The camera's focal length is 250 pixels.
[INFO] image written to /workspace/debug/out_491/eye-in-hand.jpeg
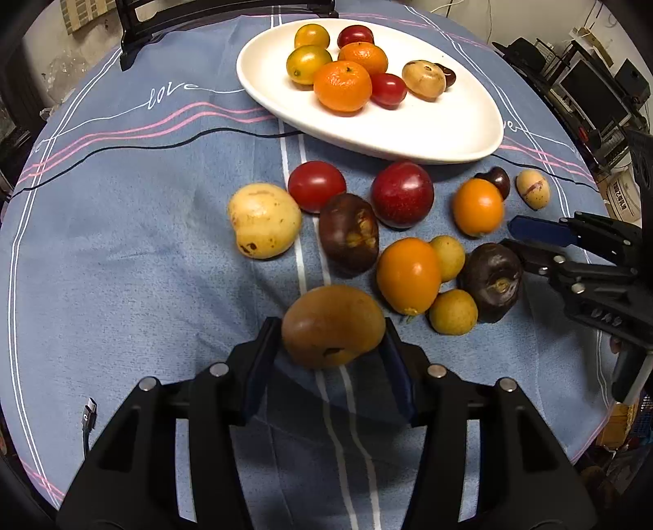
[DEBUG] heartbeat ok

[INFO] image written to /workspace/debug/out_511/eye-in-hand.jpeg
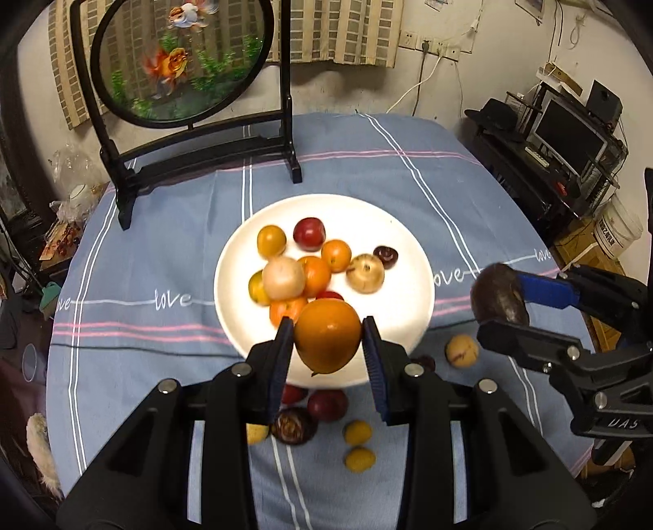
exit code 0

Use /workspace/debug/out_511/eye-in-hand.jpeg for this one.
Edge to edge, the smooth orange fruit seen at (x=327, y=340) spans 3.3 centimeters.
